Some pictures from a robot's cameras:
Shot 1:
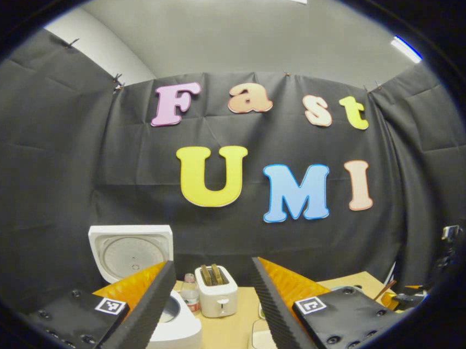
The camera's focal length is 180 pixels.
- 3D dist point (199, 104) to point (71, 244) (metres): 1.181
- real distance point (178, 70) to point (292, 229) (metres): 3.073
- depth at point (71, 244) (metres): 0.540
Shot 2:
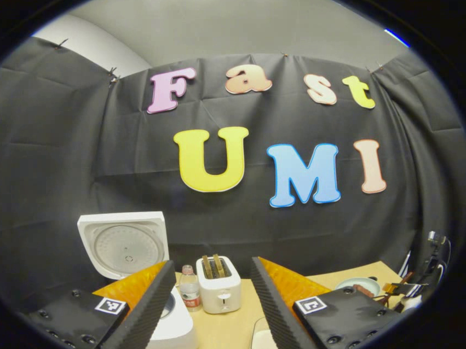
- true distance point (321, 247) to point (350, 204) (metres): 0.290
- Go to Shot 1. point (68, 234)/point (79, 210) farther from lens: point (79, 210)
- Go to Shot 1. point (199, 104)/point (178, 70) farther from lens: point (178, 70)
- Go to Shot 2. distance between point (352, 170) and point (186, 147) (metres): 0.866
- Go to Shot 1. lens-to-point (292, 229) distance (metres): 0.827
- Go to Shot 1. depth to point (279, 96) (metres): 0.969
